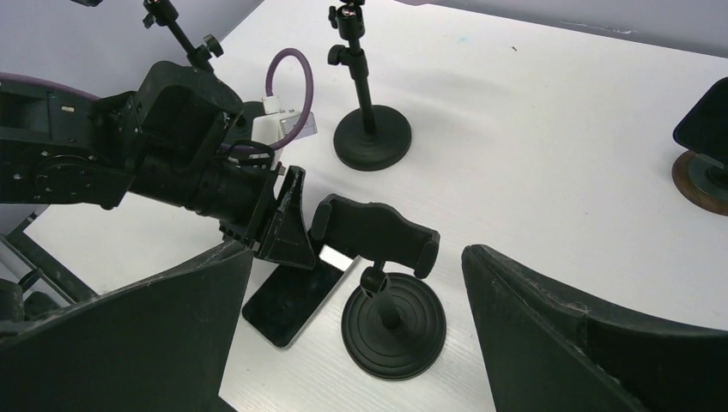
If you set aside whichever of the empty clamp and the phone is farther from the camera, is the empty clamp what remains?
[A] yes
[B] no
A
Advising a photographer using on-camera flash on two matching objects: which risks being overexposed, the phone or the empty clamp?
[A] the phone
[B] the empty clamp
B
